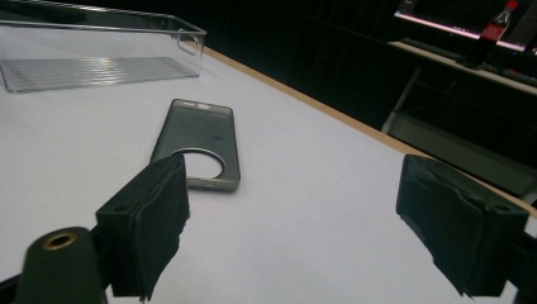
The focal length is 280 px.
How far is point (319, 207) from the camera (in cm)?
26.1
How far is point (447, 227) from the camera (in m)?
0.07
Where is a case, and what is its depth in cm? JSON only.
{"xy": [196, 145], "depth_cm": 29.3}
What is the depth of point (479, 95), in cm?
156.8
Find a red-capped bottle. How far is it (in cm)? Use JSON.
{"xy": [497, 24], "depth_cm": 102.2}
